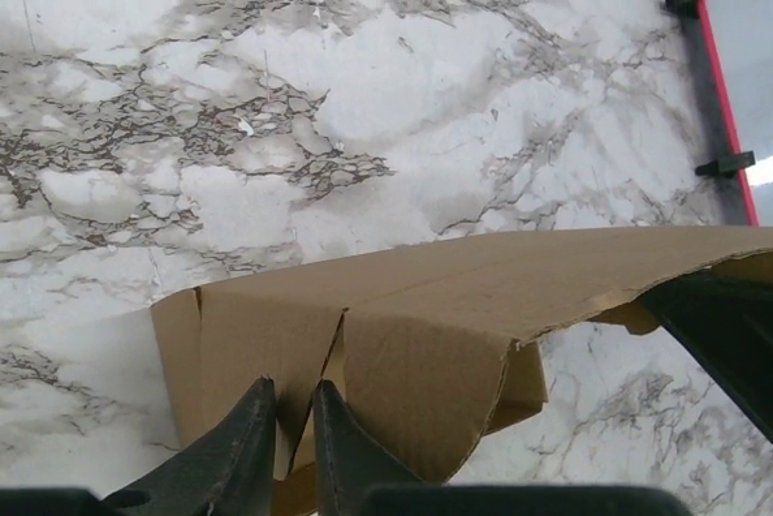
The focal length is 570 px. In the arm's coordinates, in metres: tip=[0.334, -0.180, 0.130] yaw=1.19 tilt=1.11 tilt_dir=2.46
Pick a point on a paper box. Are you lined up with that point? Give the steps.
Paper box: at (414, 322)
Spot straight below the gripper: (294, 390)
Offset right in the image ≈ 0.003 m
Offset up in the image ≈ 0.013 m
Image right, in the arm's axes = (cos(yaw), sin(yaw)) = (cos(1.19), sin(1.19)) = (0.372, 0.928)
Image up, in the arm's axes = (-sin(yaw), cos(yaw)) = (-0.928, 0.372)
Move = offset right × image right + offset up × image up = 0.003 × (0.372, 0.928) + 0.013 × (-0.928, 0.372) = (-0.011, 0.008) m
New position = tip + move = (0.334, -0.180) + (-0.011, 0.008) = (0.323, -0.172) m
Length of the move = √((-0.011)² + 0.008²) = 0.014 m
Lined up (within 0.02 m)? 0.014 < 0.02, so yes
